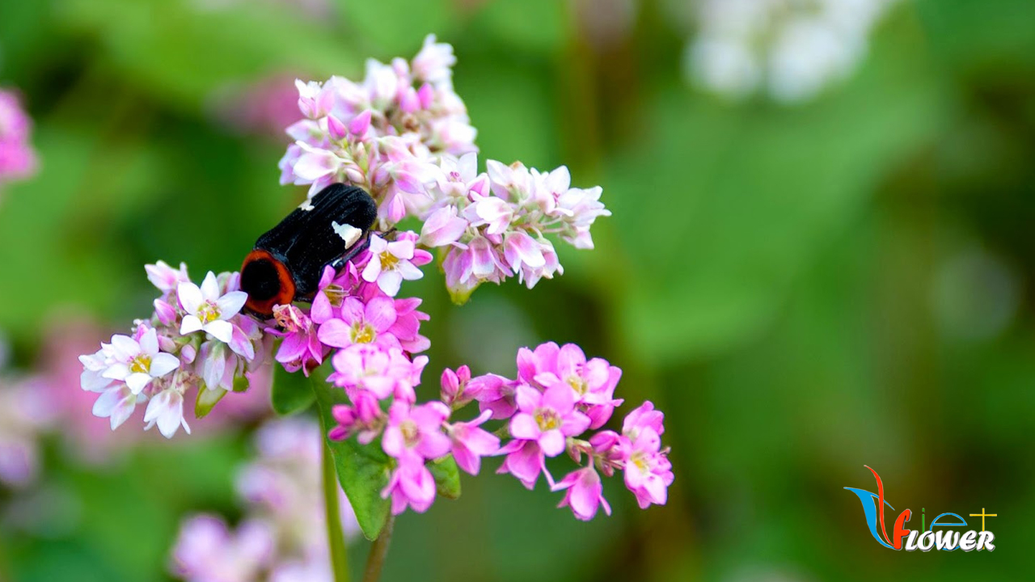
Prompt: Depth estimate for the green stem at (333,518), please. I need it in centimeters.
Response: 14.8 centimeters

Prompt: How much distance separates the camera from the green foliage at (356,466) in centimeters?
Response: 14.1 centimeters

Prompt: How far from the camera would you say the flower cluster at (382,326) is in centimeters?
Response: 13.8 centimeters

